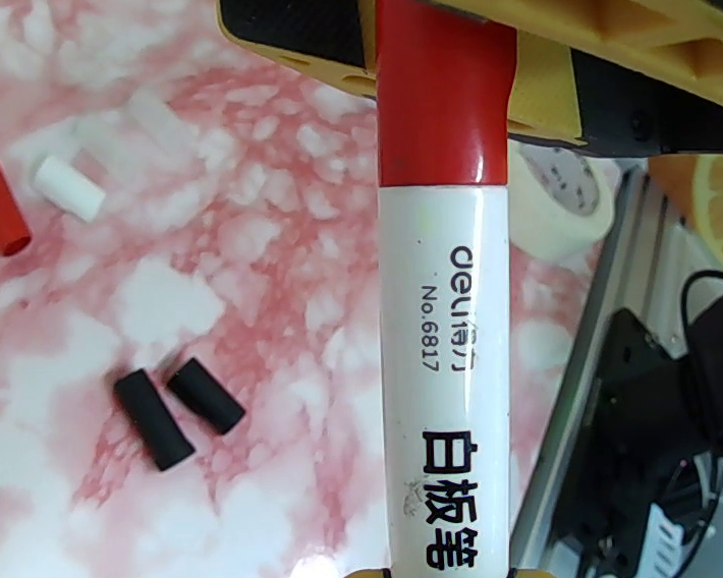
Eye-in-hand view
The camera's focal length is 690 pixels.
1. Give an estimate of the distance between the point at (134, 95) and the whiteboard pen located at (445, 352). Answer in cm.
28.6
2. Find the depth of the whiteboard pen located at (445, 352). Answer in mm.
75
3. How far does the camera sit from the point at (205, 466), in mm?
259
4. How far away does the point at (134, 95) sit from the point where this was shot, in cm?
31.4
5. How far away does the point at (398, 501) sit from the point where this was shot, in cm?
7.9
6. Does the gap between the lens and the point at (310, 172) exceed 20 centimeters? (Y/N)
Y
